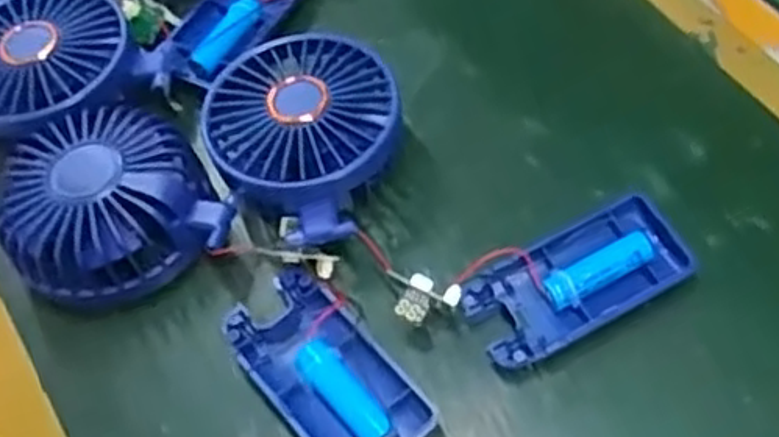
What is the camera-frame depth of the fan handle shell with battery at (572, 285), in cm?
38.8
